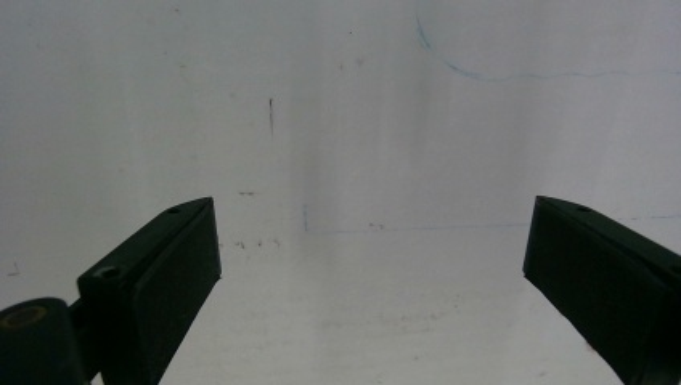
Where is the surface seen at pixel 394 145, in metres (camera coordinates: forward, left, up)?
(0.163, -0.025, 0.022)

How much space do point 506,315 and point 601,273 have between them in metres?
0.14

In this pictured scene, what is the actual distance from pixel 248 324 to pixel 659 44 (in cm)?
23.8

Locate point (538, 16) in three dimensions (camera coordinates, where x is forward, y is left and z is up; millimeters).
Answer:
(148, -85, 75)

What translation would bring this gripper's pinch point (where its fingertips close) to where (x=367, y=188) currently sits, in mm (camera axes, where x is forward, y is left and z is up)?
(56, -4, 8)

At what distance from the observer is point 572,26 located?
0.15 metres

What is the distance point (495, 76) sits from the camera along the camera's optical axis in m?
0.15

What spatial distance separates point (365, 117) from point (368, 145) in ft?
0.04

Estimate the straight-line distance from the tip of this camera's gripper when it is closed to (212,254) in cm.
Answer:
4.8

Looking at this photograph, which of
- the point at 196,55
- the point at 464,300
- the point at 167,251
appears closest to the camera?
the point at 167,251

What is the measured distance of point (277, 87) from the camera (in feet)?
0.50

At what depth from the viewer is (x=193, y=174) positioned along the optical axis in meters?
0.16

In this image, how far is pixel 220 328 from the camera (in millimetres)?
190

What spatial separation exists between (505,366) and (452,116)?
15.3 centimetres

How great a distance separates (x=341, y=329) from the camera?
19.3 centimetres

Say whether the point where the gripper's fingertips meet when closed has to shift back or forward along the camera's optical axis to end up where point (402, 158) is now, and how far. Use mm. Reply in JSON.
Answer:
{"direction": "forward", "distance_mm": 52}

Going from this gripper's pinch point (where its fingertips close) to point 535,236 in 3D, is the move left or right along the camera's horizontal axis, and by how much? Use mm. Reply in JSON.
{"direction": "right", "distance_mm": 44}

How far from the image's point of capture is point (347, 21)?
0.15 m

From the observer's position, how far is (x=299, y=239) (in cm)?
17.6

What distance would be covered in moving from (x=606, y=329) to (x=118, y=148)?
186mm

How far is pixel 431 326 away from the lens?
19.5 cm

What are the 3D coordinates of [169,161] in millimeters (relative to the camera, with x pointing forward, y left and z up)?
(162, 79, 14)

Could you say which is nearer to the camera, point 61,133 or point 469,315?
point 61,133

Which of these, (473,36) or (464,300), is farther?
(464,300)

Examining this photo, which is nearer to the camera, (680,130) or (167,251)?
(167,251)

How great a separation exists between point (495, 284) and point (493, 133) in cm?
8.2

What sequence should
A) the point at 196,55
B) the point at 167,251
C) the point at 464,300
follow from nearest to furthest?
the point at 167,251
the point at 196,55
the point at 464,300
